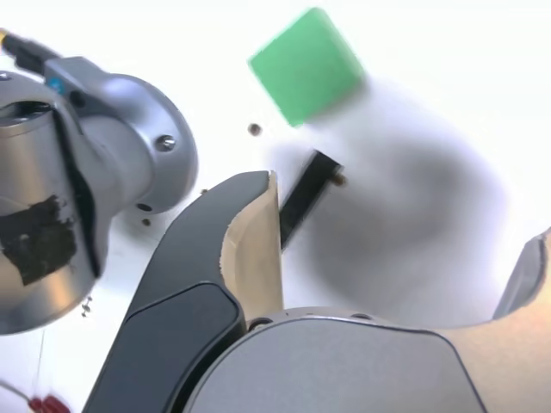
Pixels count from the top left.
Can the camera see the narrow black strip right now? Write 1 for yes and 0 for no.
1
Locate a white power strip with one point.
I don't see any white power strip in this image.
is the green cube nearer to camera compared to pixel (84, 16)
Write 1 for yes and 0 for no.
1
